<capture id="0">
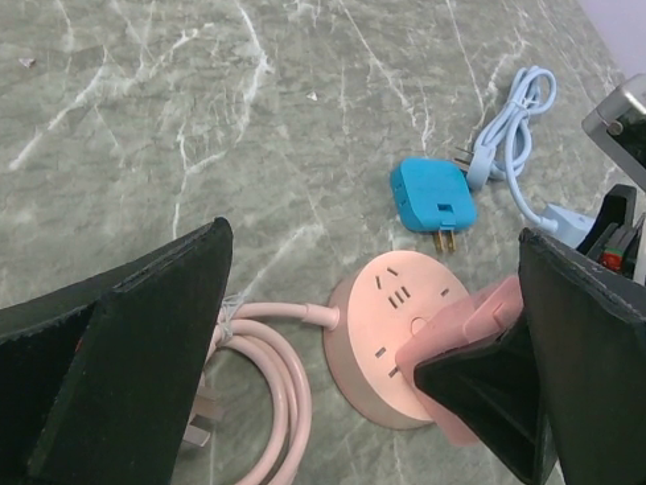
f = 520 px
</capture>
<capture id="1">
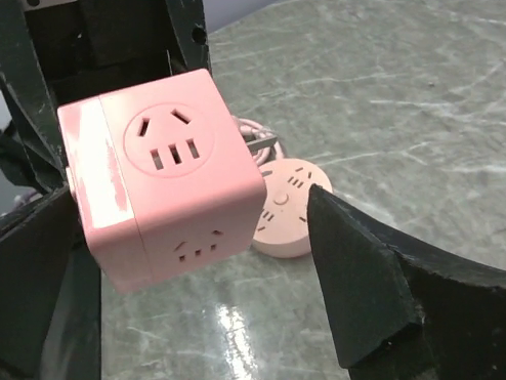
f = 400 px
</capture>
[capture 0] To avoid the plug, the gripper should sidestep left.
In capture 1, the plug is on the left.
